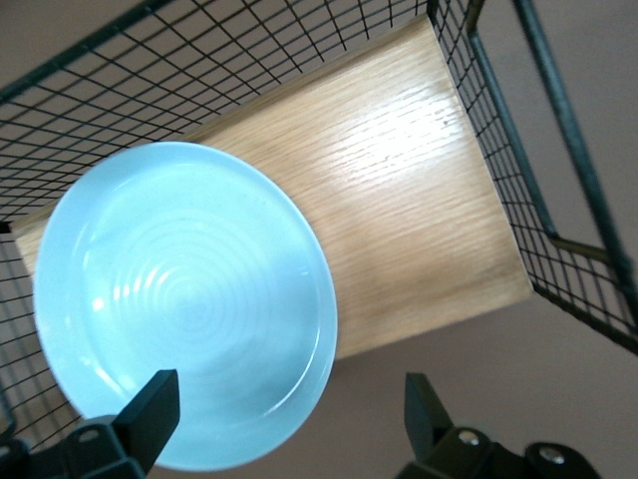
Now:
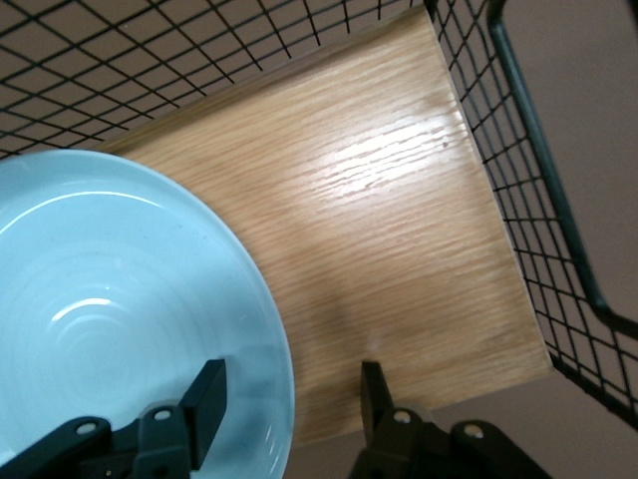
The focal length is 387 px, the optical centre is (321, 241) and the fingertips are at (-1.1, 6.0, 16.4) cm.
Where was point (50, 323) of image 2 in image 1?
[151, 273]
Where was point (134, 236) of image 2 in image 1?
[210, 204]
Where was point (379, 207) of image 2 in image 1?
[396, 173]
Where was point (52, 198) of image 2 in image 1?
[148, 179]
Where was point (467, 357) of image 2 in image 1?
[466, 286]
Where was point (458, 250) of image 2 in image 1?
[457, 204]
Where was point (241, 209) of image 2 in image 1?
[290, 180]
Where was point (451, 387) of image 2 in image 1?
[455, 309]
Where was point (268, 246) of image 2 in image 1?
[312, 208]
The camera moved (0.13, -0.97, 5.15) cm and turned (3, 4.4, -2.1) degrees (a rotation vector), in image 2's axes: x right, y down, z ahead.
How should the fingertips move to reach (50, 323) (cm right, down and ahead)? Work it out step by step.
Same point in image 1: (151, 273)
Lens distortion: small
Corrected for the turn = (151, 273) rotated by (-3, -4.4, 2.1) degrees = (112, 288)
Shift in x = 112 - 50 = 62 px
Pixels from centre = 112 - 321 = -209 px
Depth = (focal length * move right - pixels from centre * move ahead) / shift = (387 * 0.13 - (-209) * 5.15) / 62 = (50.31 - (-1076.35)) / 62 = 1126.66 / 62 = 18.2 cm
Right of the camera ~ -12.9 cm
Down from the camera ~ 3.9 cm
From the fingertips = (right, down, depth) - fingertips = (-12.9, 3.9, 18.2) - (-1.1, 6.0, 16.4) = (-11.8, -2.1, 1.8) cm
Would closing now pinch that exact spot? no
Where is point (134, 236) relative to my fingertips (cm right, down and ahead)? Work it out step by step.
Same point in image 1: (210, 204)
Lens distortion: small
Corrected for the turn = (210, 204) rotated by (-3, -4.4, 2.1) degrees = (179, 219)
Shift in x = 179 - 134 = 45 px
Pixels from centre = 179 - 321 = -142 px
Depth = (focal length * move right - pixels from centre * move ahead) / shift = (387 * 0.13 - (-142) * 5.15) / 45 = (50.31 - (-731.3)) / 45 = 781.61 / 45 = 17.4 cm
Right of the camera = (x - centre x) * depth / focal length = (134 - 321) * 17.4 / 387 = -8.4 cm
Down from the camera = (y - centre y) * depth / focal length = (236 - 241) * 17.4 / 387 = -0.2 cm
From the fingertips = (right, down, depth) - fingertips = (-8.4, -0.2, 17.4) - (-1.1, 6.0, 16.4) = (-7.3, -6.2, 1.0) cm
Would closing now pinch that exact spot? no
